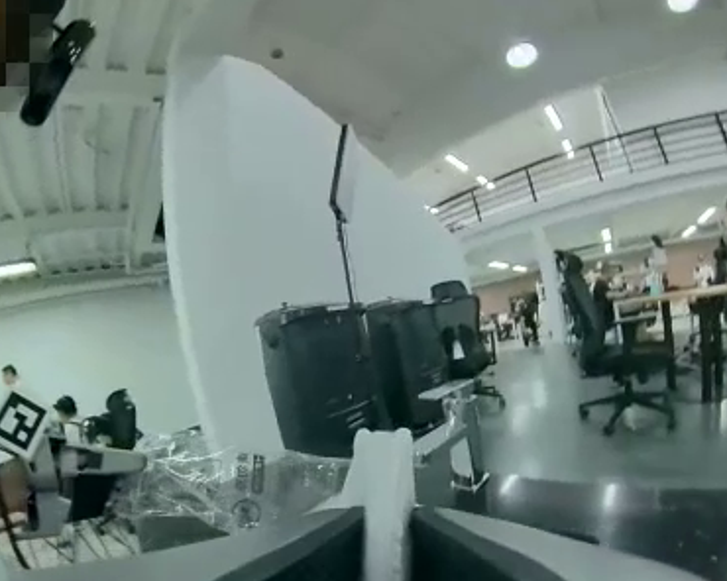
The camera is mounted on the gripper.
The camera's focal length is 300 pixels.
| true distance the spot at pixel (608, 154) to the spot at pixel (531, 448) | 5.8 m |
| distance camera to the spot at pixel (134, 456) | 0.3 m |
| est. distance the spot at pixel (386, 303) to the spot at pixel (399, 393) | 0.6 m |
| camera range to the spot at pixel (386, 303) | 2.0 m |
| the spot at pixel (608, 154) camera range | 4.4 m |
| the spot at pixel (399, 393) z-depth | 1.9 m |
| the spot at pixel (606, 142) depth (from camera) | 4.4 m |
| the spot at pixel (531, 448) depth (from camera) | 1.4 m |
